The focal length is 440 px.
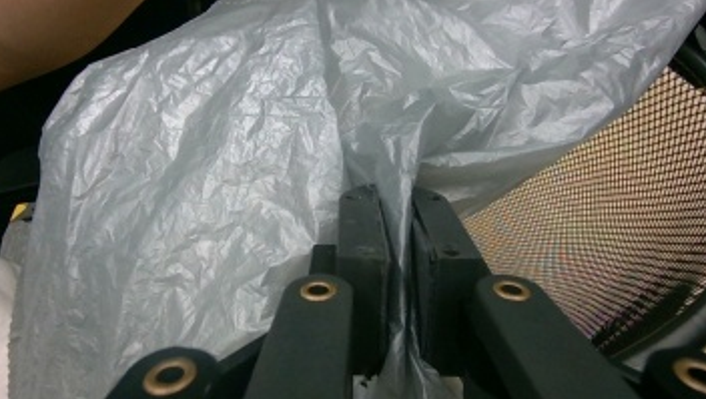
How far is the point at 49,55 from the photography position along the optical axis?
1.129ft

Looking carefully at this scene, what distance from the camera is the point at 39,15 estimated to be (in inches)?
12.33

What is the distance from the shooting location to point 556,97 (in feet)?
0.39

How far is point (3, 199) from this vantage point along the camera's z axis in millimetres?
476

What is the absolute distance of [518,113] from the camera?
0.12m

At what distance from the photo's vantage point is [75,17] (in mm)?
320

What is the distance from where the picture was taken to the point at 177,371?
0.06 metres

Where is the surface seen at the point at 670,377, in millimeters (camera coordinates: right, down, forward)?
(40, 22, 54)

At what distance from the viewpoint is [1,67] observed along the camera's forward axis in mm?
345

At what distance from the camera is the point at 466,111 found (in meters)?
0.11
